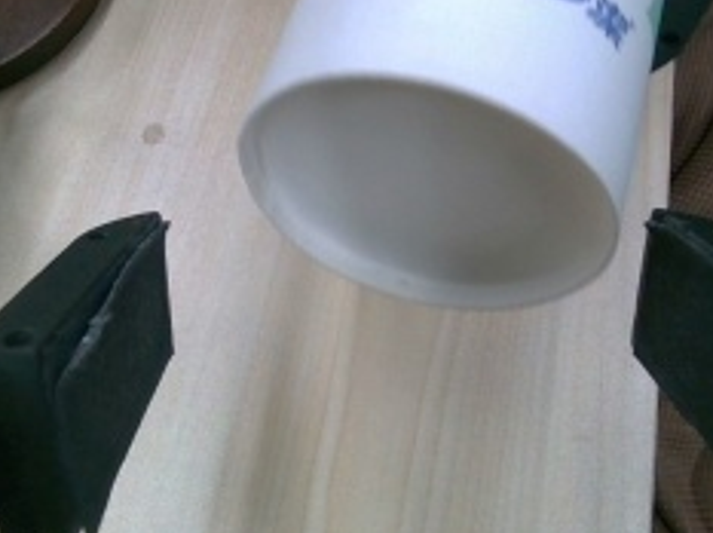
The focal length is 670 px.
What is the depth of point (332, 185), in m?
0.100
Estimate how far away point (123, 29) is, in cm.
19.9
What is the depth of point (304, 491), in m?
0.162
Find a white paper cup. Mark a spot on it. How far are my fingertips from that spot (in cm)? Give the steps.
Where the fingertips would meet: pixel (396, 252), depth: about 11.4 cm
White paper cup: pixel (442, 130), depth: about 8.2 cm
Forward = object depth - fingertip depth = 8.2 - 11.4 = -3.2 cm
Right of the fingertips: about 0.3 cm
Down from the fingertips: about -1.7 cm
Distance = sqrt(forward^2 + right^2 + down^2) = sqrt((-3.2)^2 + 0.3^2 + (-1.7)^2) = 3.6 cm
